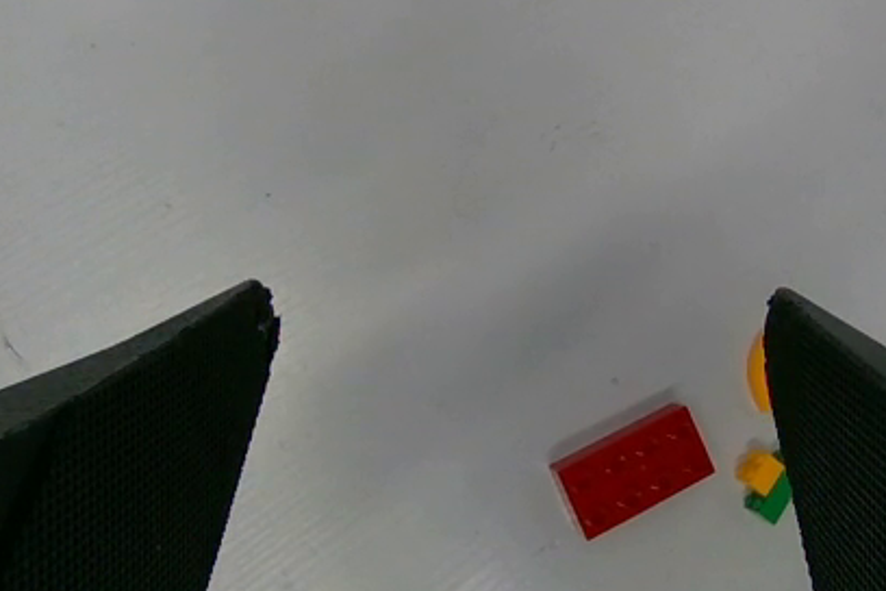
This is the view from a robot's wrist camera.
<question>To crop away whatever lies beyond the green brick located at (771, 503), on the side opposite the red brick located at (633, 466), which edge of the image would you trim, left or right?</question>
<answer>Right</answer>
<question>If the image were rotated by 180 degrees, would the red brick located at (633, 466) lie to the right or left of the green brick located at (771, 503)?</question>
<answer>Right</answer>
